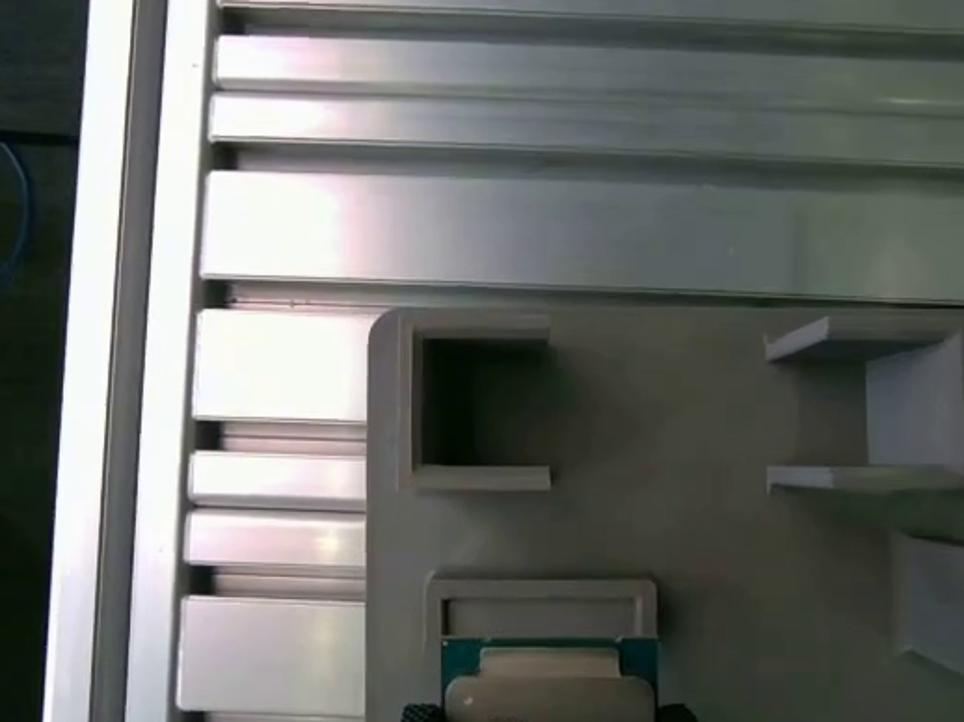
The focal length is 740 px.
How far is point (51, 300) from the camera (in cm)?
108.5
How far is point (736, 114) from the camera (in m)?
0.209
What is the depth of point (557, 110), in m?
0.209
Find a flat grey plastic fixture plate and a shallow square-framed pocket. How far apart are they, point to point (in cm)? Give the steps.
Flat grey plastic fixture plate: at (723, 574), depth ≈ 19.6 cm
Shallow square-framed pocket: at (540, 609), depth ≈ 18.4 cm
Difference across the image ≈ 4.9 cm
Depth difference = 19.6 - 18.4 = 1.2 cm
Straight-line distance = sqrt(difference across the image^2 + depth difference^2) = sqrt(4.9^2 + 1.2^2) = 5.0 cm
